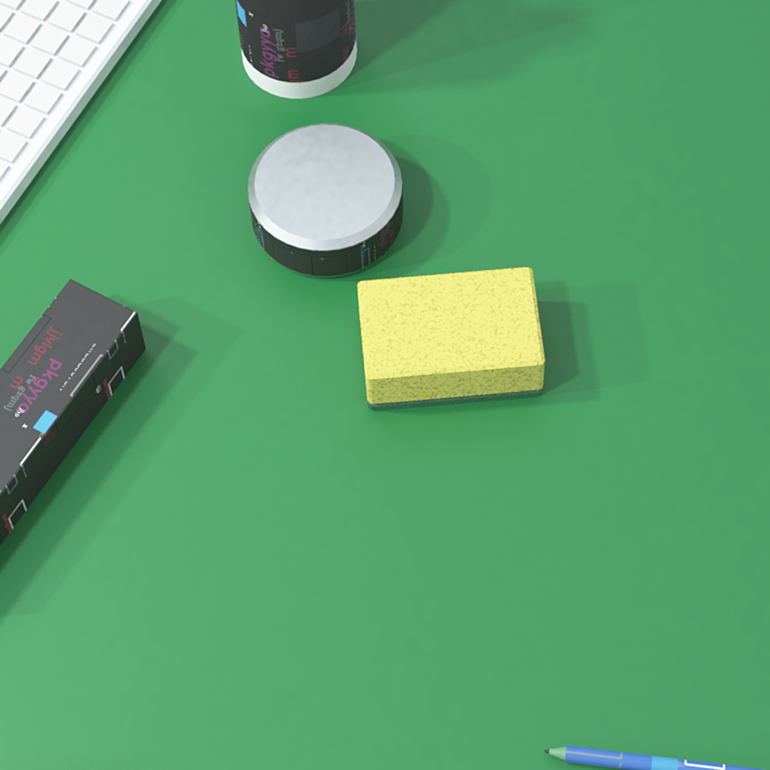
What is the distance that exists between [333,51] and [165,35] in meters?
0.114

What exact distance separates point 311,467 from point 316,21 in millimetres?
253

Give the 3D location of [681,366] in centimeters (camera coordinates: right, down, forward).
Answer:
(16.0, -1.0, 119.6)

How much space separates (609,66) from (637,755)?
426 mm

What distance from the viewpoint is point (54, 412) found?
1148mm

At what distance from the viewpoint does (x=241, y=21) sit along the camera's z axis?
1.260 m

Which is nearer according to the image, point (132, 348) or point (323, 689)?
point (323, 689)

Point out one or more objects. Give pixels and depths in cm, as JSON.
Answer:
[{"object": "can", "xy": [326, 199], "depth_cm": 121.4}]

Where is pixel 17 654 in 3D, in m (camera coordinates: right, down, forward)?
(-0.186, 0.136, 1.123)

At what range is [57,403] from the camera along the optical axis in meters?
1.150

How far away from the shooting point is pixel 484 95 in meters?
1.290

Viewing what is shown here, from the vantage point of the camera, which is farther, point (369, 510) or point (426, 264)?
point (426, 264)

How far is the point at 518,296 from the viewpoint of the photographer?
3.866ft

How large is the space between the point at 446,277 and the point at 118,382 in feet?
0.606

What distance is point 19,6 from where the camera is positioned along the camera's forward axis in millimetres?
1314

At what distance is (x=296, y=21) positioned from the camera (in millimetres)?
1233

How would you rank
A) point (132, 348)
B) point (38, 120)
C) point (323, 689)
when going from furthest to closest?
point (38, 120), point (132, 348), point (323, 689)

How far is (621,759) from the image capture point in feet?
3.538
